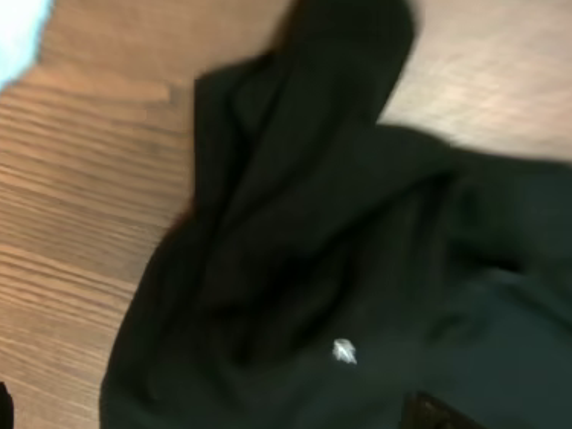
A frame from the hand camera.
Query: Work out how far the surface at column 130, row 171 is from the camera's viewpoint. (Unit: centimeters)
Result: 29.2 centimetres.
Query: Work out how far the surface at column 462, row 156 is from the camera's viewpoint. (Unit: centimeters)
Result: 28.7 centimetres.
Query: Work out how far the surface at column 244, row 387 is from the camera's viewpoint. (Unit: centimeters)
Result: 31.0 centimetres.
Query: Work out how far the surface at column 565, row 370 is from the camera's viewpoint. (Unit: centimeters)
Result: 30.7 centimetres.
